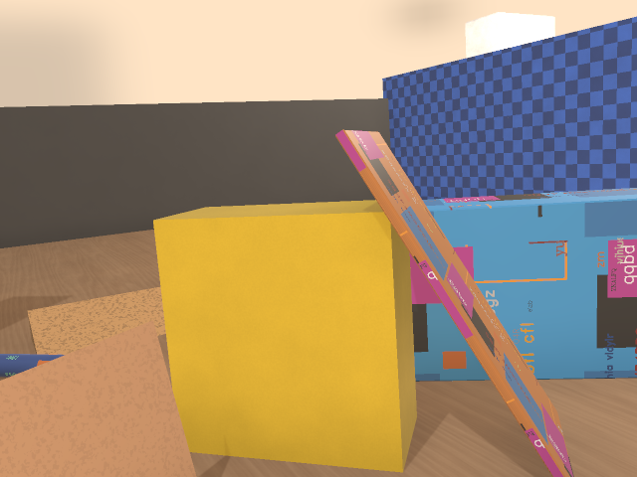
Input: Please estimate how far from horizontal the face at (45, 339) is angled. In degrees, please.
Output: 21
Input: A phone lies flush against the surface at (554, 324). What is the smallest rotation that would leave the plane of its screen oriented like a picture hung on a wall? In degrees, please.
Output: 0
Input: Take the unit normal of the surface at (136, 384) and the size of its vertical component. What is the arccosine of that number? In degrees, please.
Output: 78
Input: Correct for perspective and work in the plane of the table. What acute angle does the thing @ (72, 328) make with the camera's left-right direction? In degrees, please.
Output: 31
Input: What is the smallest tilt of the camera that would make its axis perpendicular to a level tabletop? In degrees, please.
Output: 81
